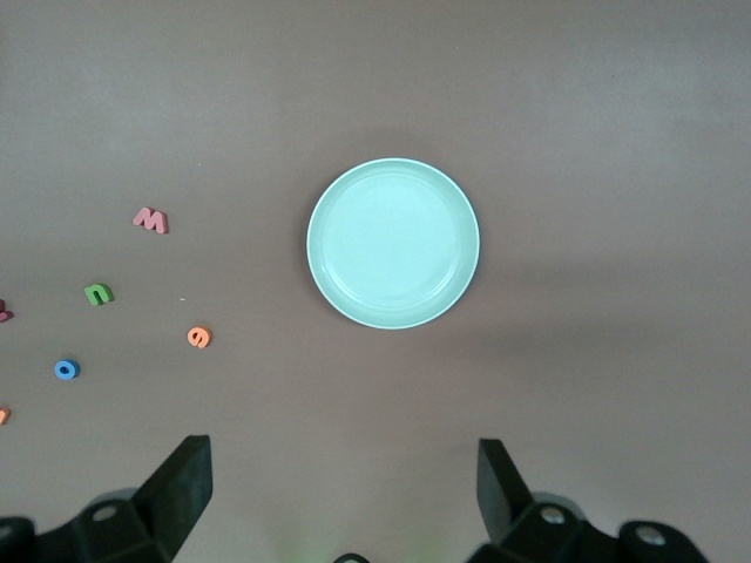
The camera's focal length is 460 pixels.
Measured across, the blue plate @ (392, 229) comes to 20 centimetres.
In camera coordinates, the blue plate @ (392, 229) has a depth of 54 centimetres.
